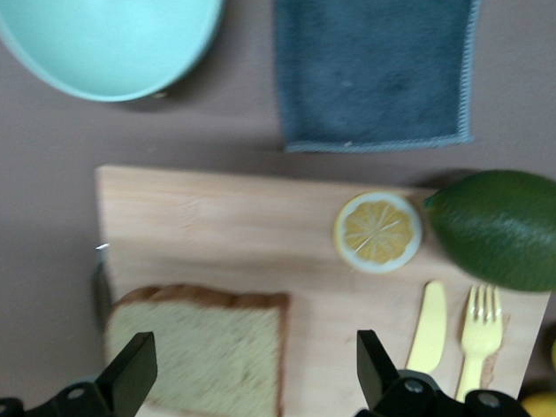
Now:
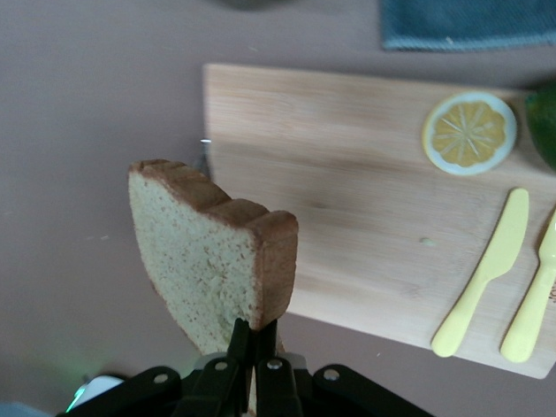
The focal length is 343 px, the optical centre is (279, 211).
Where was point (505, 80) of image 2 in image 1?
[403, 179]
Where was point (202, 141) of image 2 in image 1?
[98, 248]
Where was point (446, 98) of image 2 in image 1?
[352, 198]
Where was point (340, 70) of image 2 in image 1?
[245, 171]
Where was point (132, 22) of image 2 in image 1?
[11, 121]
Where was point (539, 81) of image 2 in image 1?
[433, 179]
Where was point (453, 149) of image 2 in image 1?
[365, 247]
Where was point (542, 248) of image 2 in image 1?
[464, 339]
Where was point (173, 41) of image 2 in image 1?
[61, 141]
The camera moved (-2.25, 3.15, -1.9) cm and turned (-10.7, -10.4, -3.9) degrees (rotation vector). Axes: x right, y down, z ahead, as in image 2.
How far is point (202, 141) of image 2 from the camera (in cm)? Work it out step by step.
In image 1: (98, 248)
Lens distortion: small
Without the rotation = (98, 248) rotated by (10.7, 10.4, 3.9) degrees = (172, 174)
Disparity in y = 174 - 141 = 33 px
Pixels from centre = 174 - 211 = -37 px
Depth = (focal length * move down - pixels from centre * move ahead) / disparity = (343 * 3.15 - (-37) * (-1.9)) / 33 = (1080.45 - 70.3) / 33 = 1010.15 / 33 = 30.6 cm
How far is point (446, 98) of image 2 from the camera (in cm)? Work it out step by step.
In image 1: (352, 198)
Lens distortion: small
Without the rotation = (352, 198) rotated by (10.7, 10.4, 3.9) degrees = (426, 138)
Disparity in y = 138 - 98 = 40 px
Pixels from centre = 138 - 211 = -73 px
Depth = (focal length * move down - pixels from centre * move ahead) / disparity = (343 * 3.15 - (-73) * (-1.9)) / 40 = (1080.45 - 138.7) / 40 = 941.75 / 40 = 23.5 cm
